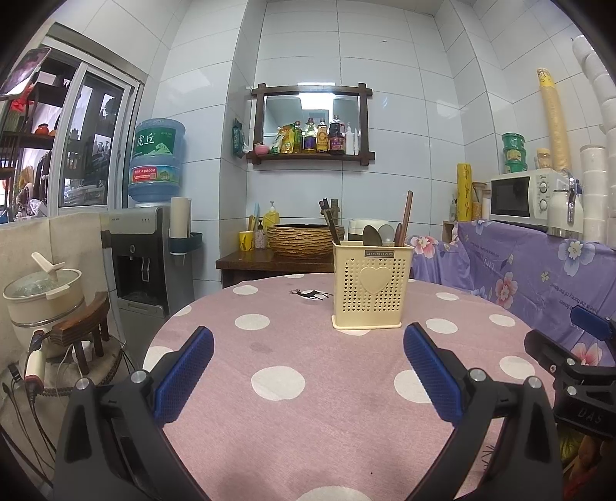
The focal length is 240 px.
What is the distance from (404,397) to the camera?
233 mm

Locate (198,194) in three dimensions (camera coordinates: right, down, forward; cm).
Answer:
(-53.4, -31.1, 102.7)

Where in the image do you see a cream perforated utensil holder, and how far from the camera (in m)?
(372, 285), 0.399 m

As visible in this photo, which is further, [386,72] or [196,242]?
[386,72]

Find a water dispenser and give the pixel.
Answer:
(146, 254)

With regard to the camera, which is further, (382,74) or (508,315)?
(382,74)

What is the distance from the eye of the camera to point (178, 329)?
383 mm

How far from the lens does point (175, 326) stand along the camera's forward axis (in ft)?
1.276

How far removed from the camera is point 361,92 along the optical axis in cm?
120.8

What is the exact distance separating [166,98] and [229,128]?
1.594ft

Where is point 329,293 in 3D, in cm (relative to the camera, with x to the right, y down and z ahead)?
(5.4, 9.0, 61.4)

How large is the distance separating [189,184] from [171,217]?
27.5cm

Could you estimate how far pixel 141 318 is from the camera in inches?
33.42

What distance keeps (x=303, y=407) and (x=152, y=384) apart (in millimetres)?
210

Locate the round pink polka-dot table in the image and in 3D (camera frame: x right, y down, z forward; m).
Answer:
(277, 382), at (-0.039, 0.156, 0.271)

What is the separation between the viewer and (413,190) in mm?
1357

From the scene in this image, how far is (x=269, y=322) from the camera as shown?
0.441 m

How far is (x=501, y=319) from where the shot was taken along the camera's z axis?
0.395 metres

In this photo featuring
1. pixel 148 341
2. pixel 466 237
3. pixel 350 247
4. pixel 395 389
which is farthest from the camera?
pixel 466 237

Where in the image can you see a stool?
(79, 324)

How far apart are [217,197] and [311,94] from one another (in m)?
0.933

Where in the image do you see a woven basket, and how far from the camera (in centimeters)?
(300,239), 101.4 centimeters
